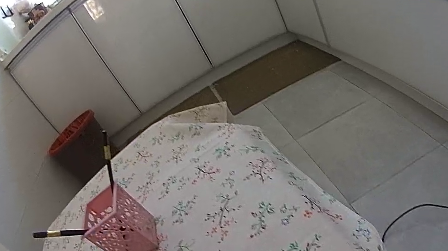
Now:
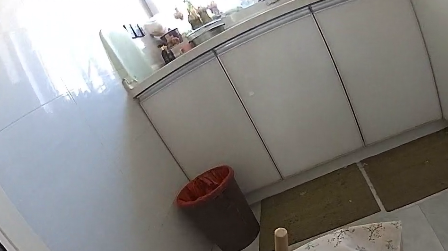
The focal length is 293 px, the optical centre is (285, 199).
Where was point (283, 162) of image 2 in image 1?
[138, 96]
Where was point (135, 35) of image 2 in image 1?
[5, 15]
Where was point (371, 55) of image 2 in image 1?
out of view
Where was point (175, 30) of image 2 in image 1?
[40, 4]
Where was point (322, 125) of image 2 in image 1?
[170, 55]
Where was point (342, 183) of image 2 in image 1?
[196, 105]
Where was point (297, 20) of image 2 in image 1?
out of view
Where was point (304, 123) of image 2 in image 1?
[153, 57]
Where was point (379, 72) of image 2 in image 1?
out of view
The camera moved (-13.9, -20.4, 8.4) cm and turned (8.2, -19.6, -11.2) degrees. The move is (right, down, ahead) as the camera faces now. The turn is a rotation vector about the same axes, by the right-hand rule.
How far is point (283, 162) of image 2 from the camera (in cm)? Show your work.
Same point in image 1: (138, 96)
Lens distortion: too large to triangulate
Depth by eye: about 130.0 cm
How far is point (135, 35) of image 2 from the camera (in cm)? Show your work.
Same point in image 1: (5, 15)
Lens distortion: too large to triangulate
Depth by eye: about 117.8 cm
